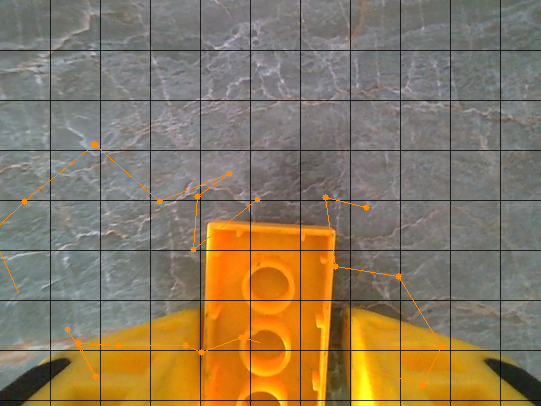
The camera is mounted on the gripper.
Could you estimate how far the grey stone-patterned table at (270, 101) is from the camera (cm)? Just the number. 9.4
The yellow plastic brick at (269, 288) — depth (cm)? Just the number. 8.7
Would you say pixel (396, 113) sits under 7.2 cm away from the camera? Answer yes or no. No.
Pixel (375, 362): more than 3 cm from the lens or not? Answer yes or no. Yes.
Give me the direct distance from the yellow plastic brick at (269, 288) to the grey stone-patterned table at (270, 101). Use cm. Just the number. 5.2
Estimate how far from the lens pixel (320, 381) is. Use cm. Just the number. 8.4
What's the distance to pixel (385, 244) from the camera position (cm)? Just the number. 9.3
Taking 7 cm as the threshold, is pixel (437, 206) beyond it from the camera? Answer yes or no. Yes.
